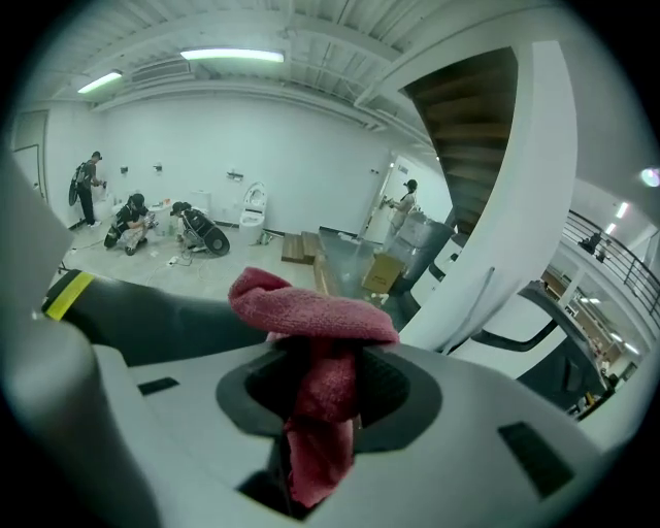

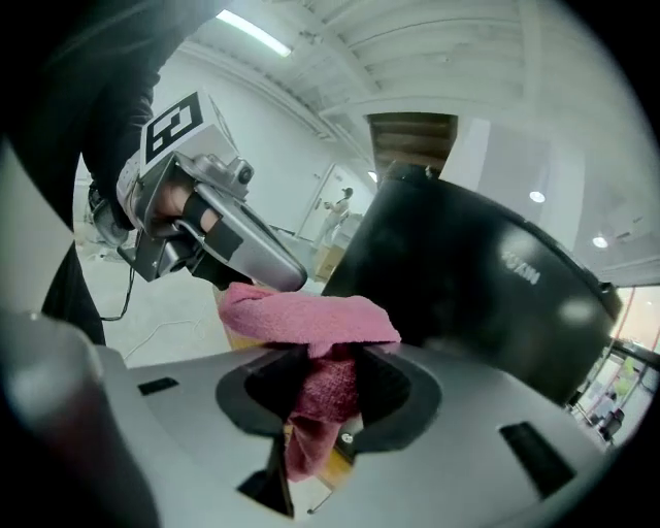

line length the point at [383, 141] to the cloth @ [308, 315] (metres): 2.92
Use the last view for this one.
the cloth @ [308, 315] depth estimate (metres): 0.08
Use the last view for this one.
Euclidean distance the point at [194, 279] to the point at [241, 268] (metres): 1.91
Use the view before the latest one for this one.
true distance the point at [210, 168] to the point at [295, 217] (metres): 1.91
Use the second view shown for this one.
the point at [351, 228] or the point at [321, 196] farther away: point at [321, 196]
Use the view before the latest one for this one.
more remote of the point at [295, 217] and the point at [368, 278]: point at [295, 217]
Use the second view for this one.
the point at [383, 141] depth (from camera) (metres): 2.07
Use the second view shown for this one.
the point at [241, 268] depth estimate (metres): 0.10
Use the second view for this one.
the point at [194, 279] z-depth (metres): 1.40
